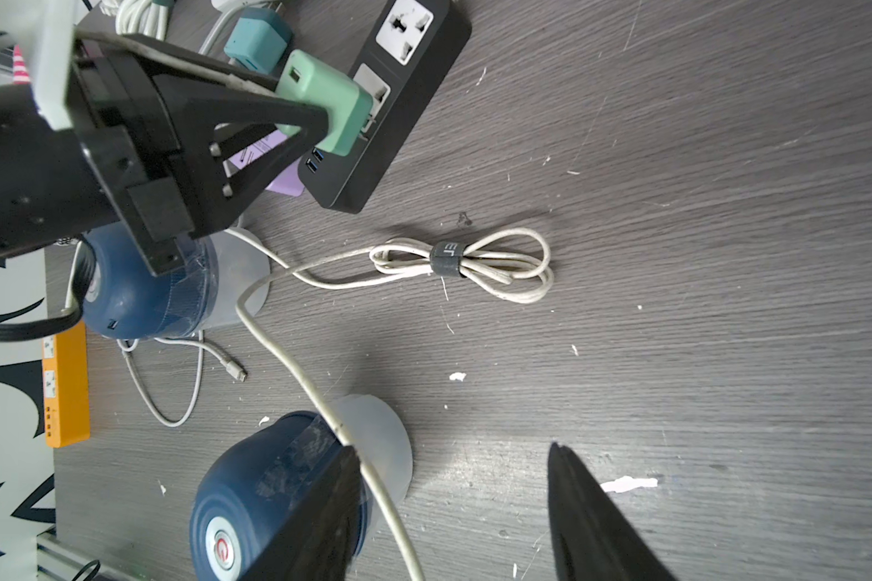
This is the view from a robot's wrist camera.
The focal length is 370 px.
(1) Please estimate how far the green cube adapter located at (311, 82) lies ahead of the gripper tips along its pointing axis. Report lengths in mm. Spell it out.
Solution: one hundred forty-eight millimetres
(2) What's the planar correction from the current tool axis to the green cube adapter located at (311, 82), in mm? Spell it out.
Solution: eighty millimetres to the left / seventy-four millimetres up
(3) whats the distance gripper tips -> the teal adapter located at (255, 45)
Report lengths in mm. Spell it out.
Solution: three hundred fifty-two millimetres
